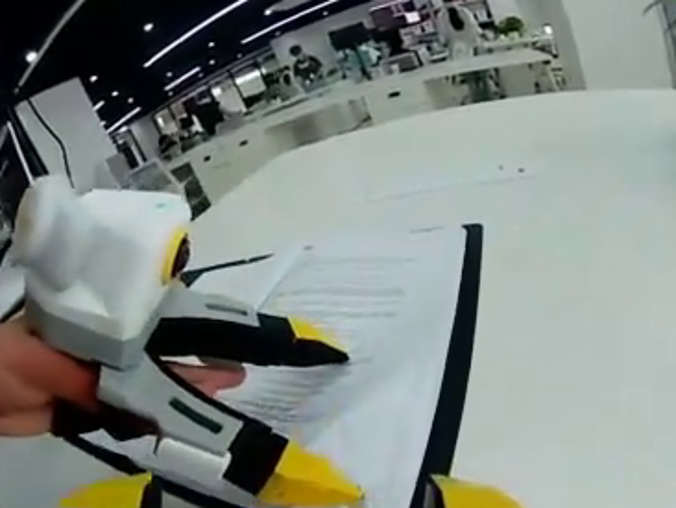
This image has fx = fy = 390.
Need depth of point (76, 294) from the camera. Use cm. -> 13.0 cm
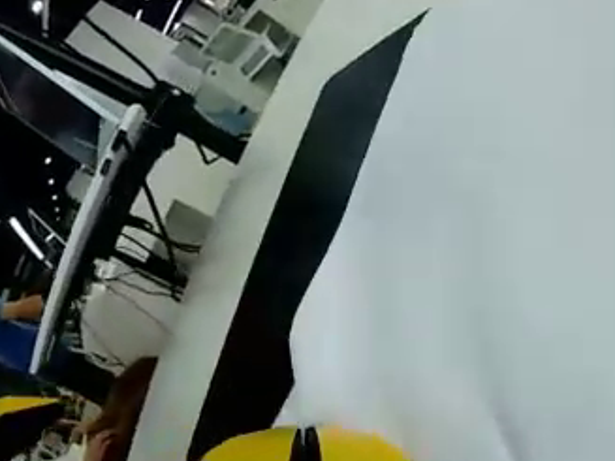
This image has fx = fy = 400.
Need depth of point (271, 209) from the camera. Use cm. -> 29.3 cm
